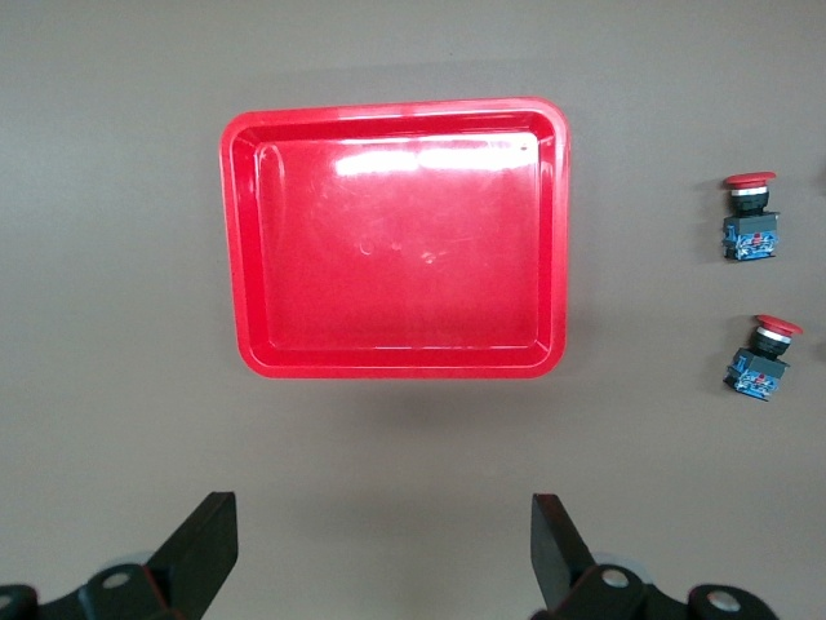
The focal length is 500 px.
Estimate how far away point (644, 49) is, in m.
0.453
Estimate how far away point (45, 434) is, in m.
0.607
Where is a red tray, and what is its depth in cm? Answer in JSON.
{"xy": [394, 240], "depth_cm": 51.3}
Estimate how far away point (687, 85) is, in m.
0.457
